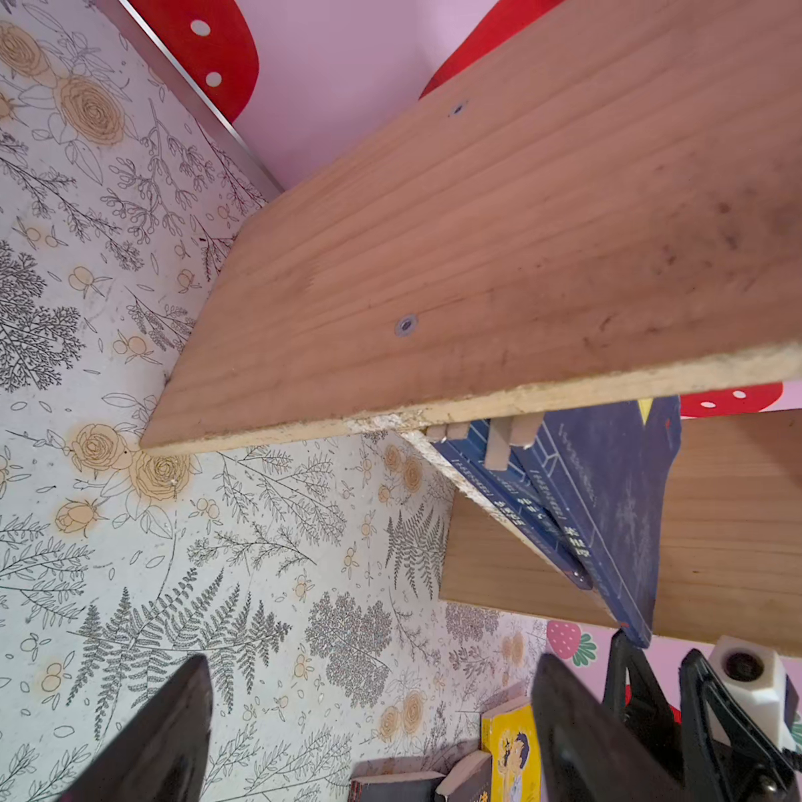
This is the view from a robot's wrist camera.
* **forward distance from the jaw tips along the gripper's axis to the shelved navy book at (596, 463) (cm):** 11.8
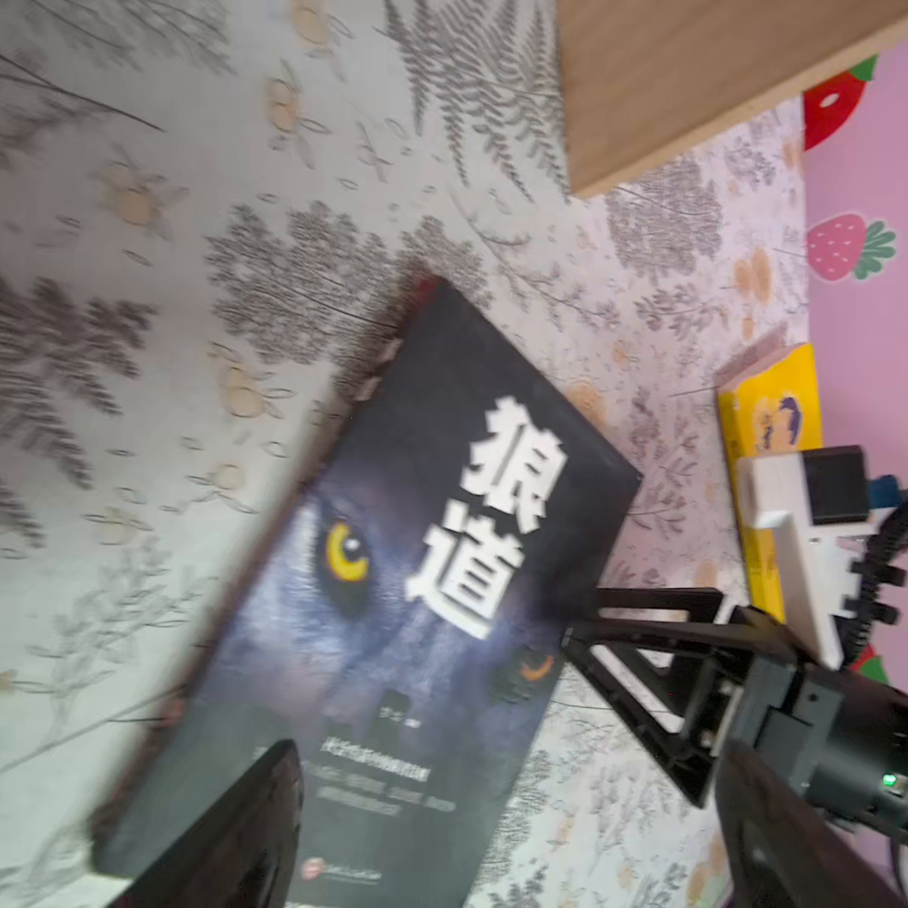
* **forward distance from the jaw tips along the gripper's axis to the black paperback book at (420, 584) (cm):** 10.8
